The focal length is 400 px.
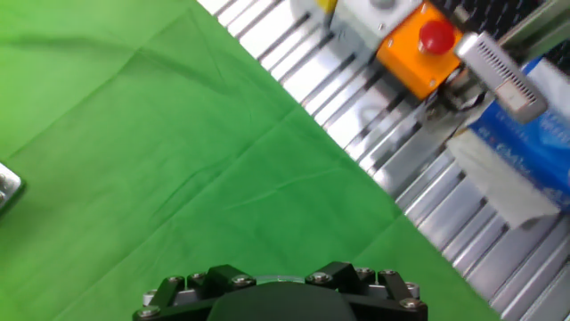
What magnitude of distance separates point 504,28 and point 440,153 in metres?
0.184

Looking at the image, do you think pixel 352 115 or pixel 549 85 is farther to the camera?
pixel 352 115

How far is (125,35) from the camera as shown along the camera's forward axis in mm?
499

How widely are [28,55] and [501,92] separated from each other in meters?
0.520

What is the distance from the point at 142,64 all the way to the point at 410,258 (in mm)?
397

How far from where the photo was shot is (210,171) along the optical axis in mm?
479

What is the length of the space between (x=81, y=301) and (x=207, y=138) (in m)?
0.226

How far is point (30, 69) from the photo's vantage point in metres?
0.489

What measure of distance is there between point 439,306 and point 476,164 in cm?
17.2

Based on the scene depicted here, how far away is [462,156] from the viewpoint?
0.495m

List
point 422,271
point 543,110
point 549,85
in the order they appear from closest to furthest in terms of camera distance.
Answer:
point 543,110, point 549,85, point 422,271

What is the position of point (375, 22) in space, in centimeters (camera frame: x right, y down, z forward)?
(9.7, -14.9, 44.8)

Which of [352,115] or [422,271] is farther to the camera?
[352,115]

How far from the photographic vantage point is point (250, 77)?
0.498m

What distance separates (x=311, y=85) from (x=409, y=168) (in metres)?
0.160

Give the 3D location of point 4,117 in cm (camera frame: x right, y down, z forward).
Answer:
(-33.4, -4.7, 47.7)

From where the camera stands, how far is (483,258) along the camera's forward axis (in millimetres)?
483

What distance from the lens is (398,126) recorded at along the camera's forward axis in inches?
19.94

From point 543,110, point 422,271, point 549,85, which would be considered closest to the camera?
point 543,110

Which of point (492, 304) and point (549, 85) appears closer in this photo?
point (549, 85)

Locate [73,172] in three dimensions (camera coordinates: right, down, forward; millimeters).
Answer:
(-249, 18, 470)

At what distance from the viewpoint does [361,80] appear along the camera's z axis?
51.4cm

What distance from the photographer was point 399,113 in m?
0.509
